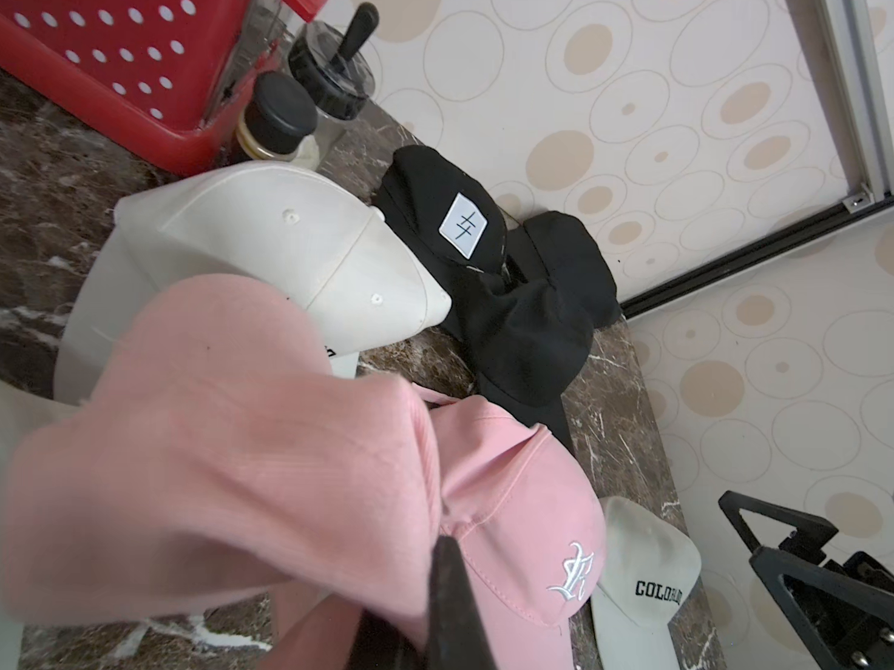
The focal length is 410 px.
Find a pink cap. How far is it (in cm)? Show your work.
Location: (524, 514)
Opposite edges: (470, 397), (570, 637)
Span in the image = √((570 - 470)² + (637 - 397)²) = 260 px
True span ≈ 20.6 cm
Distance from the camera = focal length × true span / span in the image = 410 × 20.6 / 260 = 32.5 cm
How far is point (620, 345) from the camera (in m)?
0.796
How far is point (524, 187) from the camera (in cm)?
69.4
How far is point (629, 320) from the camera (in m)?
0.947
